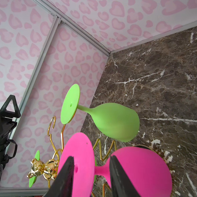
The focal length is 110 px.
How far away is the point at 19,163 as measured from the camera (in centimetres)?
65.6

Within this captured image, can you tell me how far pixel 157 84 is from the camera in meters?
0.426

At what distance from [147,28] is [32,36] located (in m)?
0.601

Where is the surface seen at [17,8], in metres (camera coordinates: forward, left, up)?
(0.549, 0.422, 0.441)

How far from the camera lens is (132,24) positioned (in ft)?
1.745

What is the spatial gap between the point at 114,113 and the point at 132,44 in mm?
520

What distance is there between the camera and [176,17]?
0.431m

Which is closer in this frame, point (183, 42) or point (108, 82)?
point (183, 42)

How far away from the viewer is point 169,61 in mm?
422

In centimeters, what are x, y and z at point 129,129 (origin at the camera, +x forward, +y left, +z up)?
(25.3, -6.9, -6.6)

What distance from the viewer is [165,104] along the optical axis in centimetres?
38.0

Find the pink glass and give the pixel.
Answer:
(144, 170)

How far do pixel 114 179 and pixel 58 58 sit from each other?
732 mm

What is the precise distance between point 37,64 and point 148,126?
0.628 m

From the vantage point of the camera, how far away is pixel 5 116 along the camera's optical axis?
359 millimetres

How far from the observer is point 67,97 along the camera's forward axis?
0.238m

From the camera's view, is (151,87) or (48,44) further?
(48,44)

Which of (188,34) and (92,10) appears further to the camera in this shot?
(92,10)
